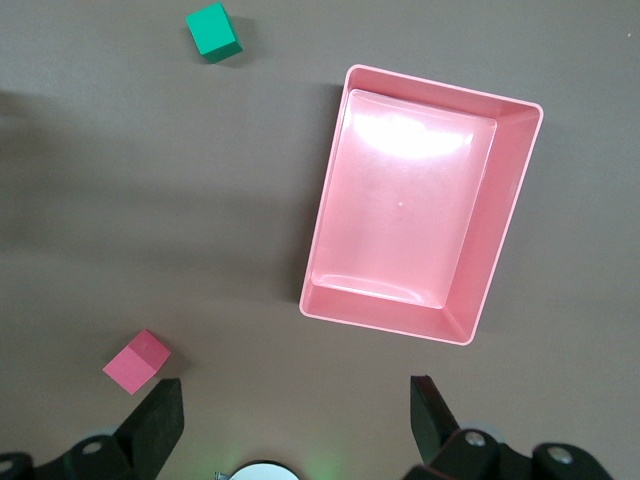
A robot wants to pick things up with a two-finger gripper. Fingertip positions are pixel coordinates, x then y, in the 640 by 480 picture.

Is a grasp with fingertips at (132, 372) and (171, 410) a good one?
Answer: No

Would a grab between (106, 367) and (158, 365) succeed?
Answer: No

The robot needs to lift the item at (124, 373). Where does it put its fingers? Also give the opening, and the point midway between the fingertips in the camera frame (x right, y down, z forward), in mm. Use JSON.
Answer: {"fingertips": [[112, 349], [156, 378]], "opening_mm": 83, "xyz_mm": [-301, 196, 615]}

